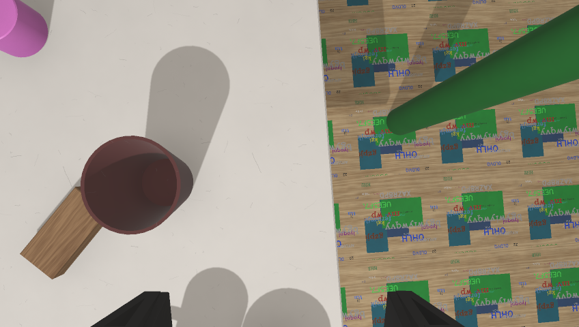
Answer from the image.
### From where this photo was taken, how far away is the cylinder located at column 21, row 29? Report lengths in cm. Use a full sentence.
In camera coordinates, the cylinder located at column 21, row 29 has a depth of 36.2 cm.

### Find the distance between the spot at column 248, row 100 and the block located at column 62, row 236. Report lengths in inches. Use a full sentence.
The vector from the spot at column 248, row 100 to the block located at column 62, row 236 has a length of 9.4 in.

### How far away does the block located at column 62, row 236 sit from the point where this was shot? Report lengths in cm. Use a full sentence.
The camera sees the block located at column 62, row 236 at a depth of 37.3 cm.

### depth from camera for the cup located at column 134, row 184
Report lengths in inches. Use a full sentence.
The cup located at column 134, row 184 is at a depth of 14.9 in.

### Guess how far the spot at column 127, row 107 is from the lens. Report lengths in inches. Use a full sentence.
The z-distance from the camera to the spot at column 127, row 107 is 15.8 in.

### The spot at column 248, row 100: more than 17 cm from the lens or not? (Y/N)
Y

